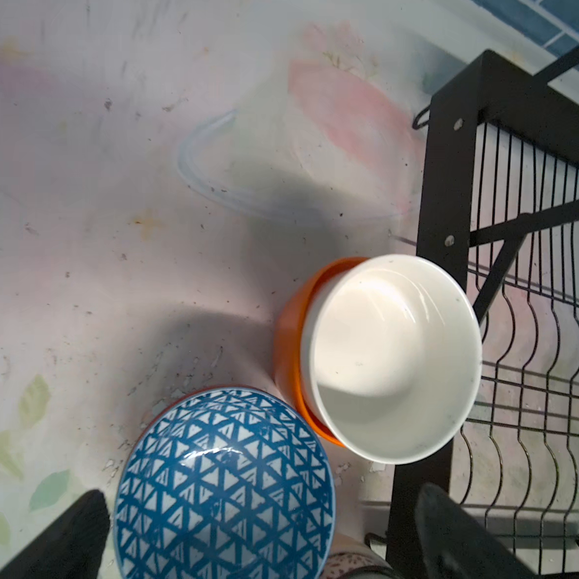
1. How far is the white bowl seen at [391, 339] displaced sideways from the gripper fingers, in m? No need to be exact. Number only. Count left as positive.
-0.09
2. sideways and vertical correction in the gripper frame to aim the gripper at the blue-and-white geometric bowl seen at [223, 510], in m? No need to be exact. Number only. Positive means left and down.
0.02, 0.12
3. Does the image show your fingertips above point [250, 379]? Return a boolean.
false
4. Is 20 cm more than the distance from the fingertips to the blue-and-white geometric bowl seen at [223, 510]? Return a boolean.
true
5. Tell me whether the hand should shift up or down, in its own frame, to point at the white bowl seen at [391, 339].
down
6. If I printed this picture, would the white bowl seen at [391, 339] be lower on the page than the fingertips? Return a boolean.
false
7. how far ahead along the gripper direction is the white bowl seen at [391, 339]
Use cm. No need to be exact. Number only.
13
